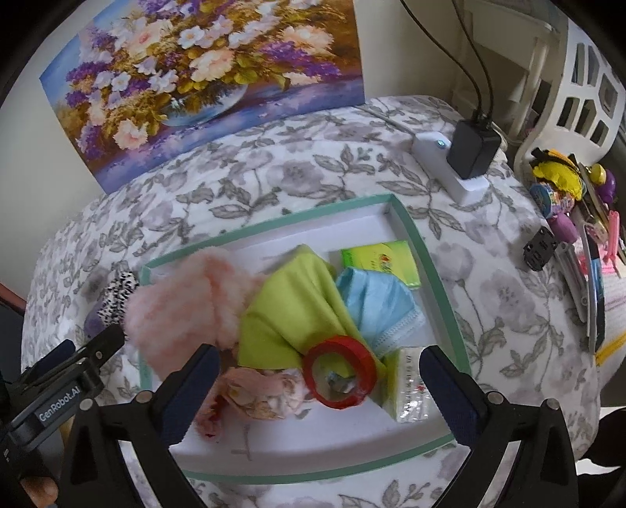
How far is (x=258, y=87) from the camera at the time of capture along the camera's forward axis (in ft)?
0.98

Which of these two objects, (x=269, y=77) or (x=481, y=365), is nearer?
(x=481, y=365)

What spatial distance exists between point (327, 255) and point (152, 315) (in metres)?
0.17

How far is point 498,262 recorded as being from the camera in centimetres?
21.1

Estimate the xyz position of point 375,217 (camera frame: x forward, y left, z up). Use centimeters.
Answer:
(24.7, -6.3, 6.2)

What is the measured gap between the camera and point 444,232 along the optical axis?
0.23 m

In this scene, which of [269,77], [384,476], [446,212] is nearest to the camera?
[384,476]

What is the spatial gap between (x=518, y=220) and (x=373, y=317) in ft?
0.82

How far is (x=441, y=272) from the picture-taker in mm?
216

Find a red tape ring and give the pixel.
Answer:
(339, 371)

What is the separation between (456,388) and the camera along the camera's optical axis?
2.78 inches

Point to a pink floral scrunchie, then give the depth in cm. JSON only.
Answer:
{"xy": [254, 391], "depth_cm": 15.5}

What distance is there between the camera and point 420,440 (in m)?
0.15

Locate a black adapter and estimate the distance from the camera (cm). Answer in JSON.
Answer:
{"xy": [466, 156], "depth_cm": 20.2}

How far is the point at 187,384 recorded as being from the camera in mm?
76

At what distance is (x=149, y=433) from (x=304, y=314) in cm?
14.3

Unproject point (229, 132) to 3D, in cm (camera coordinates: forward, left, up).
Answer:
(35.9, 15.8, 26.0)

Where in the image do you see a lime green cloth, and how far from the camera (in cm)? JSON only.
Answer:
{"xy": [294, 309], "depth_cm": 18.2}

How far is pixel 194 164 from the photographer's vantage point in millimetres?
341

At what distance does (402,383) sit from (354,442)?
8.7 cm

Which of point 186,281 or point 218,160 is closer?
point 186,281

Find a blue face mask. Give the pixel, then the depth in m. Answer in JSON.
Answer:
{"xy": [376, 301], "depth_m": 0.172}
